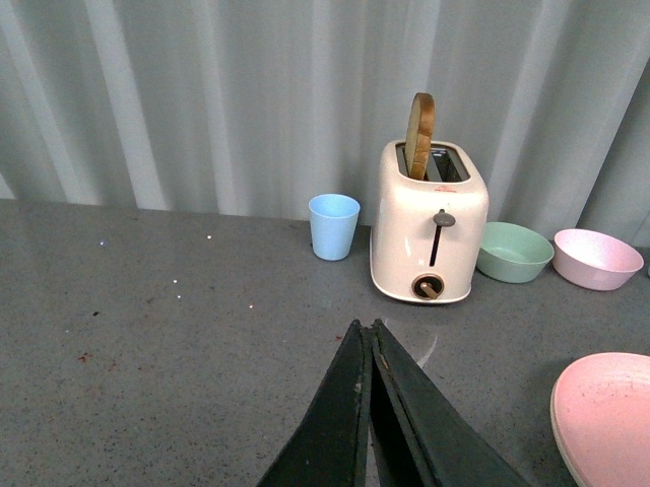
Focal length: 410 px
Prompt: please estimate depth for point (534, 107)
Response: ~600mm

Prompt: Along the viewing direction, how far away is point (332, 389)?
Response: ~73mm

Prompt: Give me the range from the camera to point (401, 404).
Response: ~70mm

